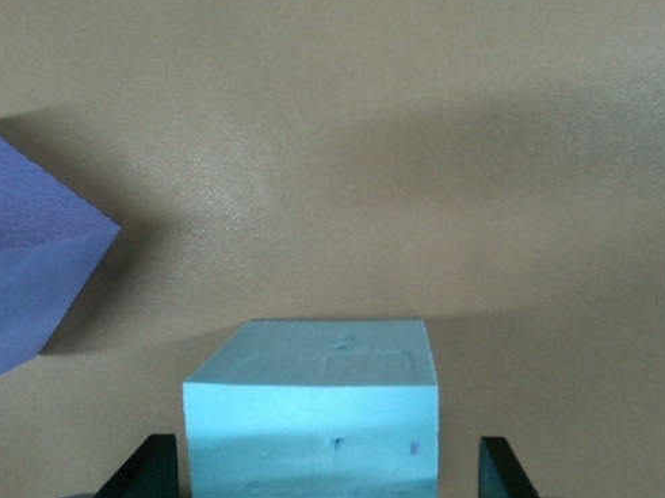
The gap between the jaw tips and the light blue block at x=312, y=414 is about 2 inches.
The gap between the jaw tips and the purple block at x=14, y=242 is about 4 inches.
